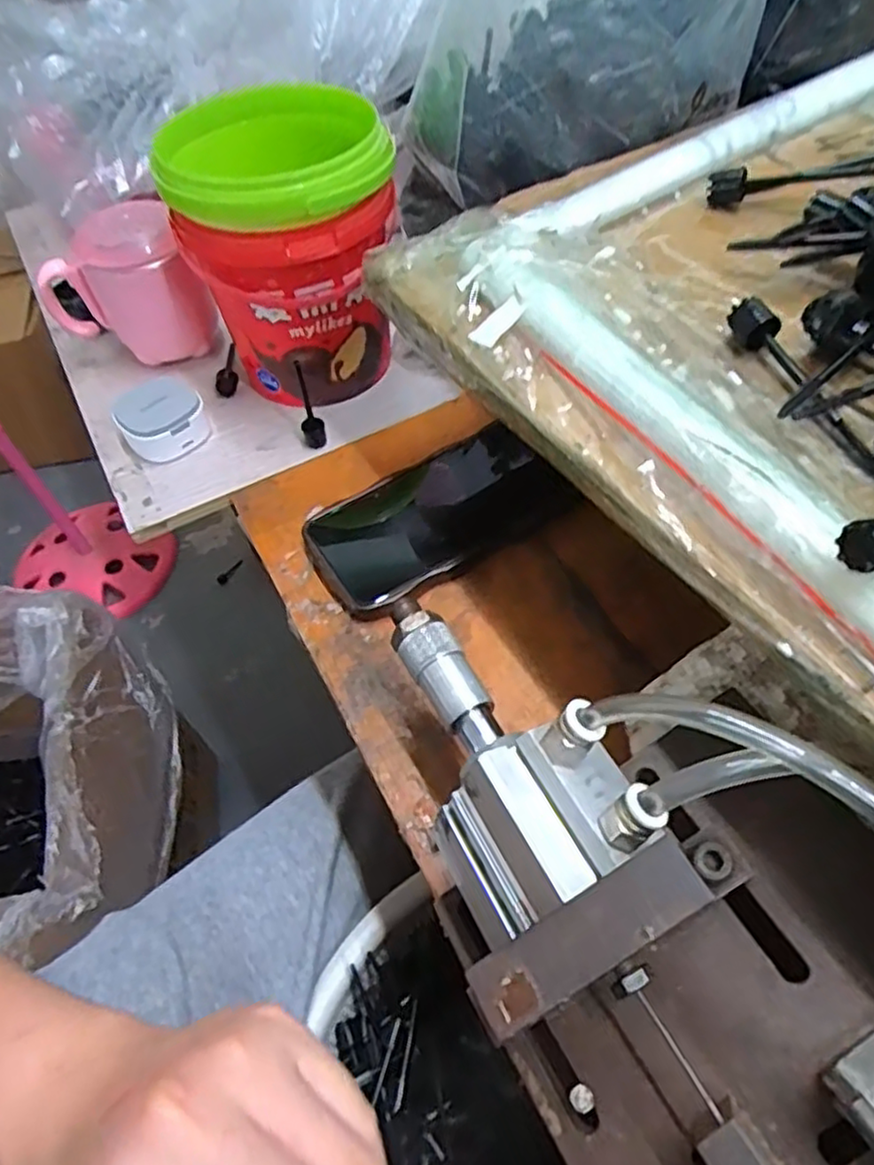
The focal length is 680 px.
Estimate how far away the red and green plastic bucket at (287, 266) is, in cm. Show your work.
Edges: (283, 84), (283, 405)
Physical span ≈ 21.0 cm
Apparent span = 405 - 84 = 321 px
Distance = focal length * physical span / apparent span = 680 * 21.0 / 321 = 44.5 cm
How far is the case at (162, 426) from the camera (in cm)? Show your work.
Edges: (123, 439), (202, 398)
Physical span ≈ 5.9 cm
Apparent span = sqrt((202 - 123)^2 + (439 - 398)^2) = 89 px
Distance = focal length * physical span / apparent span = 680 * 5.9 / 89 = 45.1 cm
